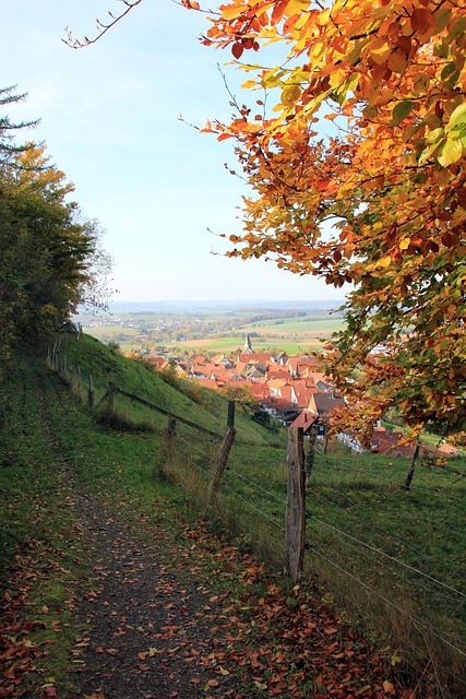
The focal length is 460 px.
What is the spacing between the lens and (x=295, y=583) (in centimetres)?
544

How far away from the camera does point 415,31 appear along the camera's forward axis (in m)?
1.65

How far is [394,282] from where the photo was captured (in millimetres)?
4238

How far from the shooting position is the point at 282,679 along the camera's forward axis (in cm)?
411

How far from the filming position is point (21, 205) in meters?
24.6

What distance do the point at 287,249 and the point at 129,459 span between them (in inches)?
407

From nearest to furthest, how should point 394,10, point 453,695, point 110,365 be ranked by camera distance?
1. point 394,10
2. point 453,695
3. point 110,365

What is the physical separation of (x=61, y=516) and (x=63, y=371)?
18838mm

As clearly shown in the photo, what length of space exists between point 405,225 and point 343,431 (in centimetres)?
521

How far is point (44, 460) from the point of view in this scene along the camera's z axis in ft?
40.0

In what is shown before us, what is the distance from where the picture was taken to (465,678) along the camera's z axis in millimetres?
3680

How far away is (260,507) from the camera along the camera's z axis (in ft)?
34.0

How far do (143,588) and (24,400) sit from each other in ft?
49.3

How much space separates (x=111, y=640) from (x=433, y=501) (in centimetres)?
1227

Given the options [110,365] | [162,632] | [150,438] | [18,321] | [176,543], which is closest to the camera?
[162,632]

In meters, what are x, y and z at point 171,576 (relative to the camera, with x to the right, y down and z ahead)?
(-0.84, 3.11, 6.36)

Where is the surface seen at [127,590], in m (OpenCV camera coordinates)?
(-1.36, 3.10, 5.96)

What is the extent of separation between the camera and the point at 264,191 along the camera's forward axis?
4.33 metres

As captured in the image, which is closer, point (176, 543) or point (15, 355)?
point (176, 543)

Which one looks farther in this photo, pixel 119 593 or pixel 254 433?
pixel 254 433

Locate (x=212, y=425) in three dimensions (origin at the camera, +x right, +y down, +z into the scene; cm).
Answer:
(-142, 520, 3173)

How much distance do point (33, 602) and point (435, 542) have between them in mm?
8732

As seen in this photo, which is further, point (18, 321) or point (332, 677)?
point (18, 321)
